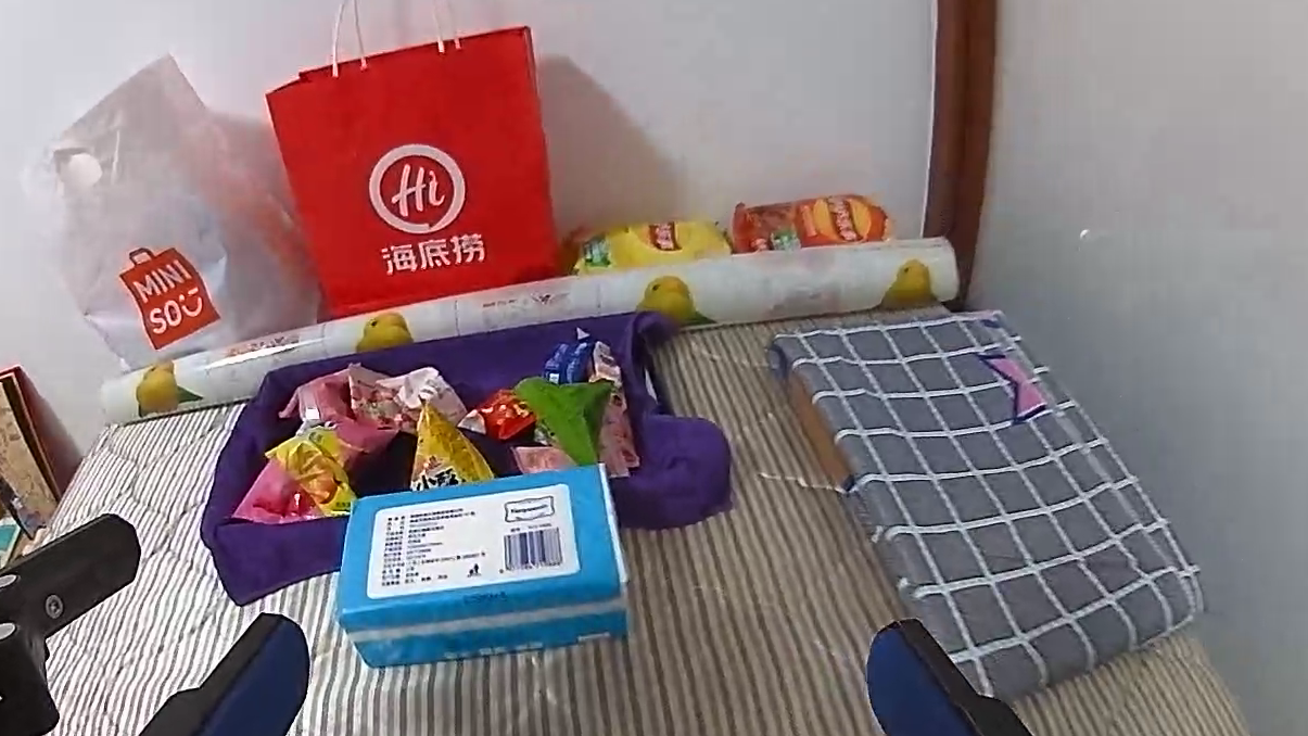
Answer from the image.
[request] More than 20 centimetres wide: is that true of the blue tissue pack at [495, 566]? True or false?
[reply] False
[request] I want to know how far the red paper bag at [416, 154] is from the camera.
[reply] 51.9 centimetres, roughly.
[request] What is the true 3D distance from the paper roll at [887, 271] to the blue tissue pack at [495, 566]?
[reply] Close to 46.1 centimetres.
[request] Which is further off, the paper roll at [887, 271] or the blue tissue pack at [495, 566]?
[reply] That would be the paper roll.
